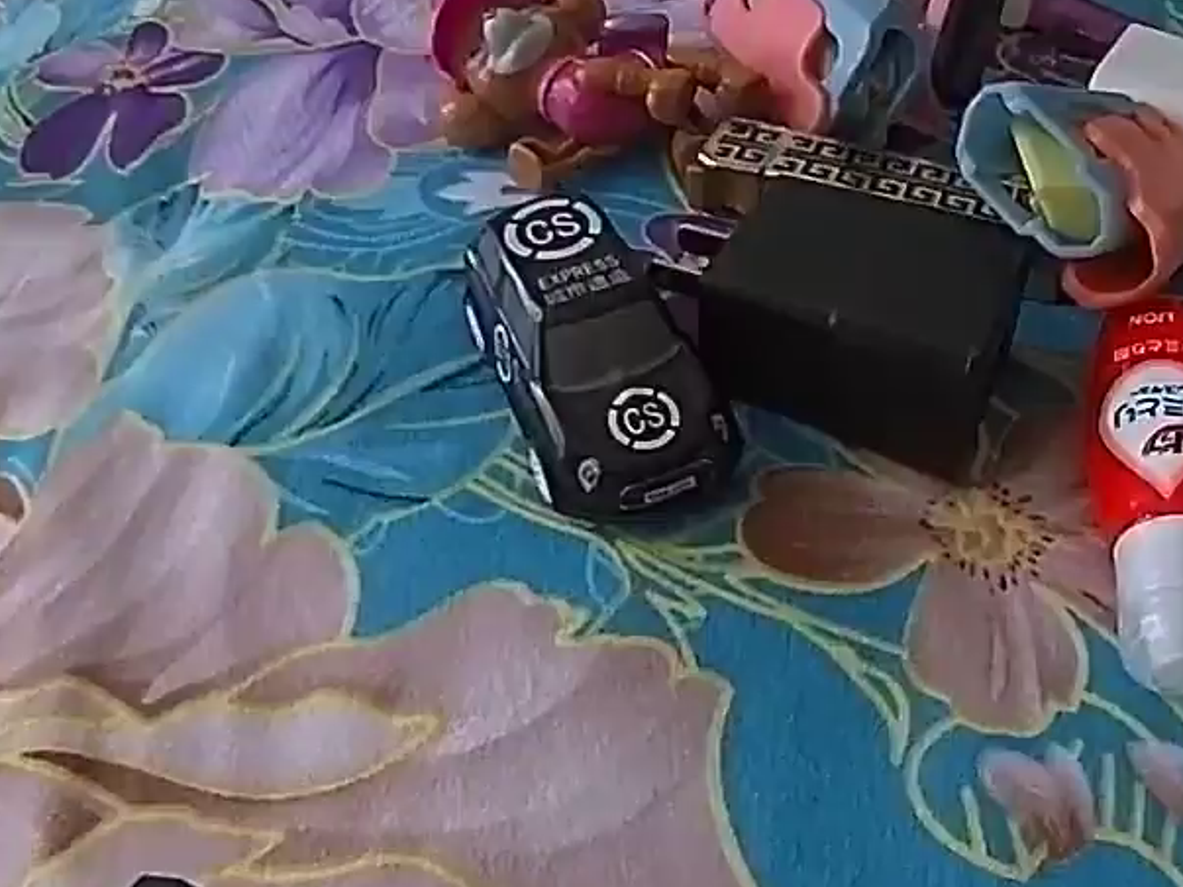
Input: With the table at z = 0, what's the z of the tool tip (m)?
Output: about 0.035 meters
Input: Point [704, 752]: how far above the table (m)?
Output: about 0.000 meters
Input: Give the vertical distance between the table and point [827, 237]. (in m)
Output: about 0.023 meters
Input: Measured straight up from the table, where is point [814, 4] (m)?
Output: about 0.027 meters
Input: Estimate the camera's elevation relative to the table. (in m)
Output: about 0.160 meters
